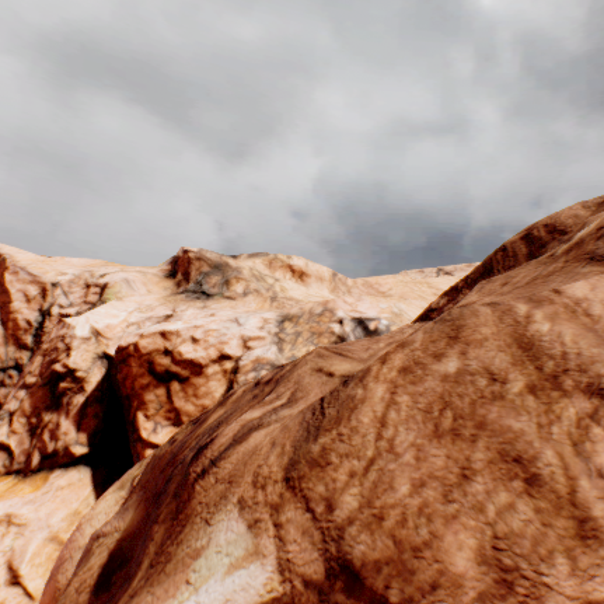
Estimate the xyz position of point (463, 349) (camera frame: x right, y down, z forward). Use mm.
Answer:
(1760, 504, 5070)

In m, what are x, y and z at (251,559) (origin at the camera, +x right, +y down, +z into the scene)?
(-0.45, 2.23, 4.14)

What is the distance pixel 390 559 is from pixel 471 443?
1222 millimetres

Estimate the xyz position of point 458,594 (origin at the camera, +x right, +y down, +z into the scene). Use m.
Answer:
(1.06, 1.99, 3.32)

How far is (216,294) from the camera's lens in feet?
119

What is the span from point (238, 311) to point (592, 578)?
1162 inches

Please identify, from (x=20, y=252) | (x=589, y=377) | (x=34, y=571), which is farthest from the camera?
(x=20, y=252)

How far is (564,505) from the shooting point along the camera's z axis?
11.8ft

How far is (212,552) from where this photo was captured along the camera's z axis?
4455mm

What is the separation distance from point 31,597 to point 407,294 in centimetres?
3390

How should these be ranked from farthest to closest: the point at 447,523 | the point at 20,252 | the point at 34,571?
the point at 20,252 → the point at 34,571 → the point at 447,523

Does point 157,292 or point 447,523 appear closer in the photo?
point 447,523

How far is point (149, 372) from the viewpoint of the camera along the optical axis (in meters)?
24.6

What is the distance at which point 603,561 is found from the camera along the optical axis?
10.6ft

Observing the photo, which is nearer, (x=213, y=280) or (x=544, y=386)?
(x=544, y=386)

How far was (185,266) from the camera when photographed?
129ft

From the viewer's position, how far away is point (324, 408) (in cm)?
546

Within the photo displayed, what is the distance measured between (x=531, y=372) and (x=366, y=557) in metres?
2.38

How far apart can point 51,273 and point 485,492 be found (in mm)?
39308

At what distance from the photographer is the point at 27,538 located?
72.6 ft

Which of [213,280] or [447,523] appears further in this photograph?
[213,280]

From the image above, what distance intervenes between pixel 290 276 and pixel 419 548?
3864cm

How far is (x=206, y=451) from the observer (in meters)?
5.99
